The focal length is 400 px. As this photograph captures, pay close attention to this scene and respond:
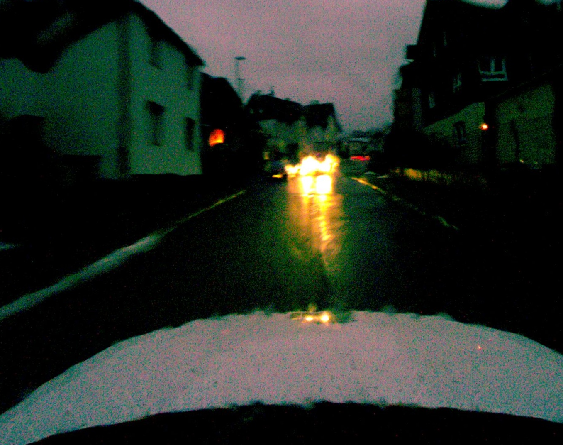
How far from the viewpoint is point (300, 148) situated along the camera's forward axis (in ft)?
211

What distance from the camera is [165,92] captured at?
13.8 m

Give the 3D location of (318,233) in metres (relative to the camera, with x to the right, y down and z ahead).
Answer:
(0.77, 0.22, 8.32)

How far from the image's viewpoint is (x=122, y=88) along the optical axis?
1162 cm

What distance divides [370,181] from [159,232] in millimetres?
17971

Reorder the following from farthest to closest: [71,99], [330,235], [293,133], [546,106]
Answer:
[293,133], [71,99], [546,106], [330,235]

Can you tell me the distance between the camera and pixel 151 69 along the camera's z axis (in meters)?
12.7

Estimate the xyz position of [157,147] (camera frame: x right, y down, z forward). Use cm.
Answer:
(-401, -240, 1329)

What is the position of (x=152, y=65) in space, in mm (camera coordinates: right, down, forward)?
(-4146, -4934, 12668)

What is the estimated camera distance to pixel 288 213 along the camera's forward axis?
11577 mm

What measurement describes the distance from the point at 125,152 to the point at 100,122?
1.34 meters

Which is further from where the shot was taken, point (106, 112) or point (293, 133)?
point (293, 133)

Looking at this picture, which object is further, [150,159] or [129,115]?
[150,159]

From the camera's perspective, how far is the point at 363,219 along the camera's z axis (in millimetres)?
10056

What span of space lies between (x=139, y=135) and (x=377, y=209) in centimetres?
734

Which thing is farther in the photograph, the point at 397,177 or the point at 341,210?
the point at 397,177

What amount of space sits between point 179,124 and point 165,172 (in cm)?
227

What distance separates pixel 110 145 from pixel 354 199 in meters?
8.34

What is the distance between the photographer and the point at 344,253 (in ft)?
21.8

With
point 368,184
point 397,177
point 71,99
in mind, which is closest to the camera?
point 71,99

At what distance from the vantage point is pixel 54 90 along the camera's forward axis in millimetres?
12898

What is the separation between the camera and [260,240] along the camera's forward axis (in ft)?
25.2

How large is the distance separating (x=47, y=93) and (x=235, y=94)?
24.4m
